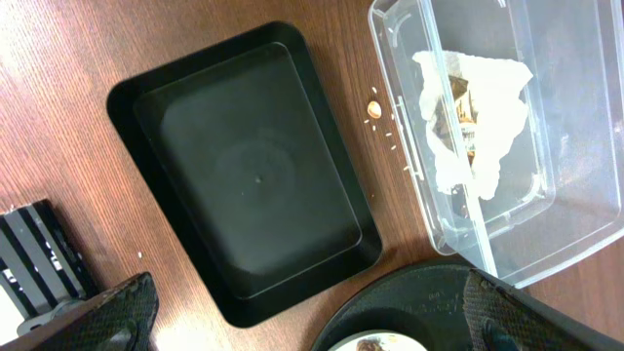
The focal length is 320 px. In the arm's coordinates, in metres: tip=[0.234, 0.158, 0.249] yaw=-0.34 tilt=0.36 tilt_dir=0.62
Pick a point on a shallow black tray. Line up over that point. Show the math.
Shallow black tray: pixel (221, 117)
Spot straight below the gripper: (261, 169)
Error right in the image ≈ -0.039 m
Error up in the image ≈ 0.056 m
Image right, in the arm's axes = (cos(yaw), sin(yaw)) = (cos(-0.34), sin(-0.34)) = (0.943, -0.333)
Image up, in the arm's axes = (-sin(yaw), cos(yaw)) = (0.333, 0.943)
Move = error right × image right + error up × image up = -0.039 × (0.943, -0.333) + 0.056 × (0.333, 0.943) = (-0.018, 0.066) m
Target = tip + move = (0.234, 0.158) + (-0.018, 0.066) = (0.216, 0.224) m
Distance to move = √((-0.018)² + 0.066²) = 0.068 m
Lined up before the move (within 0.02 m)? 0.068 ≥ 0.02, so no
